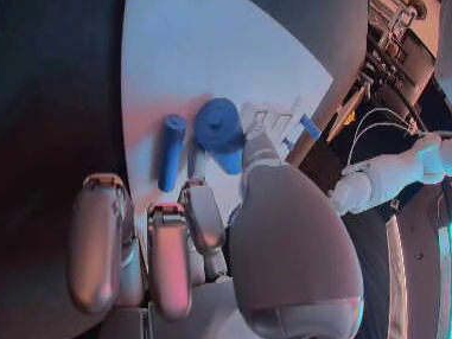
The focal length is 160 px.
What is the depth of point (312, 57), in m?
0.173
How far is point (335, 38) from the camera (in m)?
0.178
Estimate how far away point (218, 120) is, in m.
0.115
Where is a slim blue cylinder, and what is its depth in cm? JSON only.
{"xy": [170, 152], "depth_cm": 9.9}
